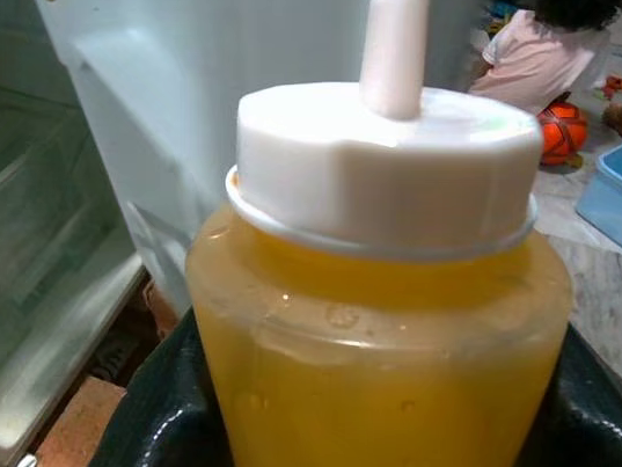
Can you tell how far point (550,43) is from the camera? Tell me briefly. Roughly 1215 millimetres from the viewpoint.
Of point (555,28) and point (169,365), which sits deeper in the scene? Tell me briefly. It's point (555,28).
Can you tell how far point (536,82) is from the camera? Tell me briefly. It's roughly 1259 millimetres from the lens.
is the camera less than 400 millimetres away from point (57,326) No
Measure the straight-line distance from point (57,326) to point (550,43). Tell me briefly. They're about 1295 millimetres apart.
Point (48,411) is how far from the camera? Tell me briefly. It's roughly 641 millimetres from the lens.
What depth does the camera see point (36,242) at? Tell me briefly. The camera is 656 millimetres from point (36,242).
